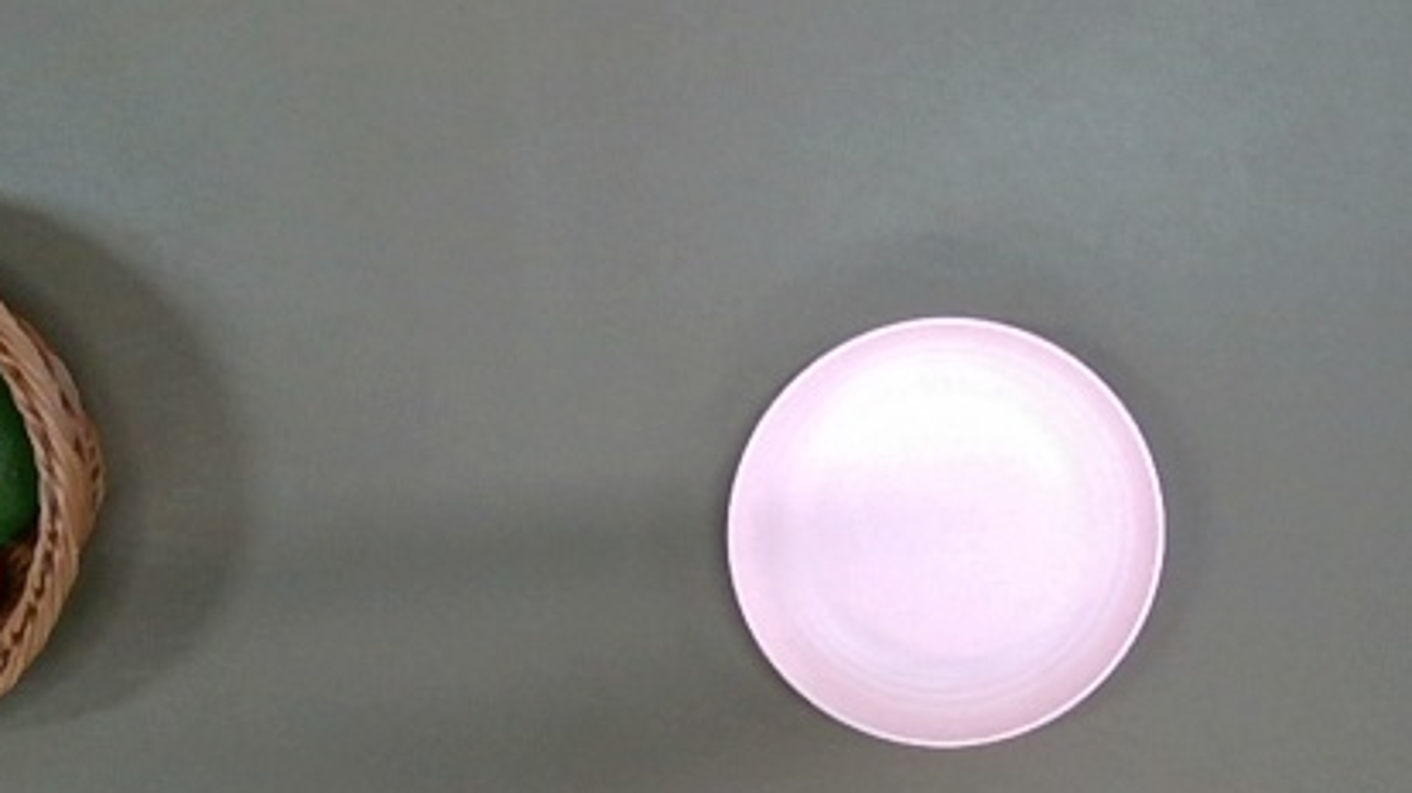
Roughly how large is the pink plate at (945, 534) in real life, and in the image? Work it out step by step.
Physical size ≈ 19.7 cm
Opposite edges: (726, 533), (1164, 533)
Size in pixels = 1164 - 726 = 438 px
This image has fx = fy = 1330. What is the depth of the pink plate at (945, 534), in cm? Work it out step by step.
Depth = focal length × physical size / size in pixels = 1330 × 19.7 / 438 = 59.8 cm
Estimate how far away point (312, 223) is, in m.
0.60
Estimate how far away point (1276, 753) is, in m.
0.64
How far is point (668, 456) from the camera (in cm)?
61.4
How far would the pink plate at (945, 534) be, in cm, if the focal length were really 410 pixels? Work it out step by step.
Depth = focal length × physical size / size in pixels = 410 × 19.7 / 438 = 18.4 cm
